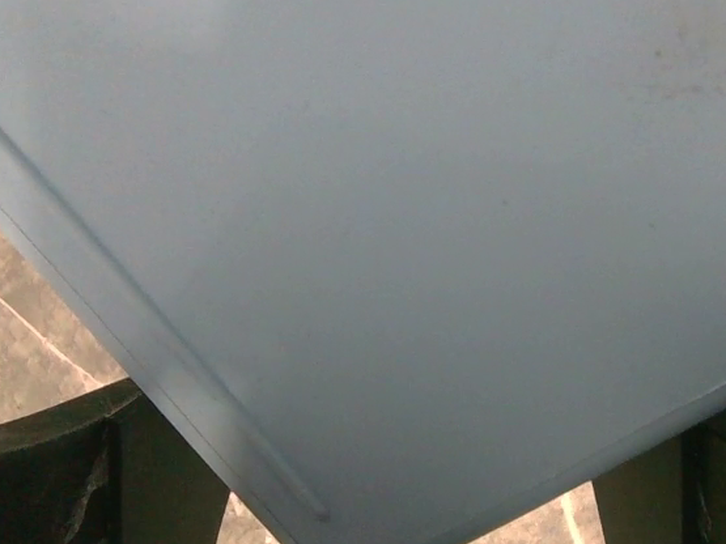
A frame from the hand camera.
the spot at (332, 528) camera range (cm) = 9.0
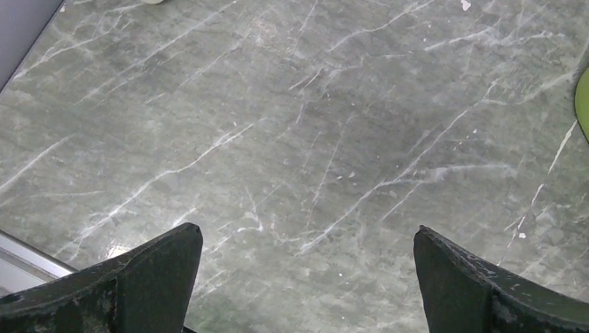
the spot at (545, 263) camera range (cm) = 40.4
